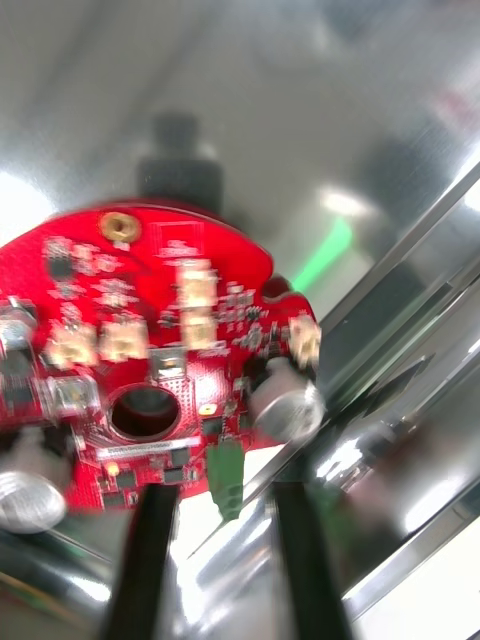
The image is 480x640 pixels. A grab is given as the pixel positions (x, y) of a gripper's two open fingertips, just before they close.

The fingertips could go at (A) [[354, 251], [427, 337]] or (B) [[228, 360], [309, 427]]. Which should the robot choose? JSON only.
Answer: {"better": "B", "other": "misses"}

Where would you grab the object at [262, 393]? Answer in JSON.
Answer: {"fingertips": [[237, 340], [333, 417]]}

